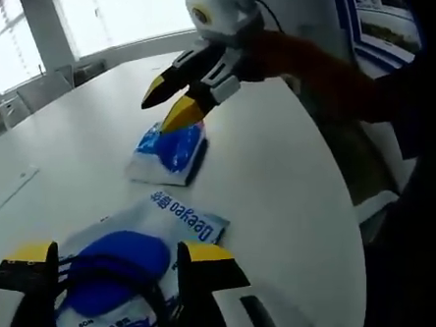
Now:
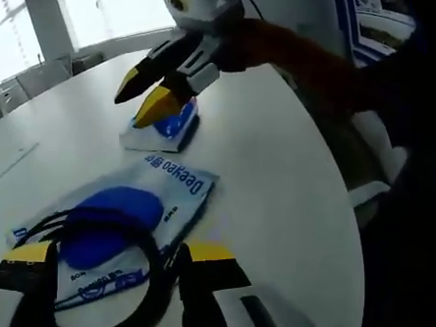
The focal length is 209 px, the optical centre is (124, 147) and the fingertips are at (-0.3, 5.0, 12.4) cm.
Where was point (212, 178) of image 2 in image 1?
[222, 223]
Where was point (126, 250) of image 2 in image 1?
[132, 300]
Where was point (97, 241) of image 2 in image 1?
[103, 289]
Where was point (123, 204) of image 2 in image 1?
[128, 252]
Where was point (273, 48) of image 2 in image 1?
[292, 60]
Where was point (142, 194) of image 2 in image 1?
[149, 240]
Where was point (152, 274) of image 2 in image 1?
[159, 324]
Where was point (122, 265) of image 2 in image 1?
[129, 313]
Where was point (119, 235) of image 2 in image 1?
[125, 284]
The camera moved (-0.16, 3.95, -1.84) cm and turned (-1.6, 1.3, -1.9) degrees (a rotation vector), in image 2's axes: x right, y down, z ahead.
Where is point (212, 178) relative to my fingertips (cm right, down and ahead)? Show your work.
Same point in image 1: (222, 223)
Lens distortion: too large to triangulate
Estimated depth ≈ 19.6 cm
Right of the camera ≈ 8.9 cm
Down from the camera ≈ 3.1 cm
From the fingertips = (right, down, depth) − fingertips = (8.9, 3.1, 19.6) − (-0.3, 5.0, 12.4) = (9.2, -1.9, 7.2) cm
Between the fingers? no
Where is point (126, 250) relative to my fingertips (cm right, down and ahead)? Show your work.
Same point in image 1: (132, 300)
Lens distortion: too large to triangulate
Estimated depth ≈ 17.3 cm
Right of the camera ≈ 0.2 cm
Down from the camera ≈ 9.4 cm
From the fingertips = (right, down, depth) − fingertips = (0.2, 9.4, 17.3) − (-0.3, 5.0, 12.4) = (0.5, 4.4, 4.9) cm
Between the fingers? no
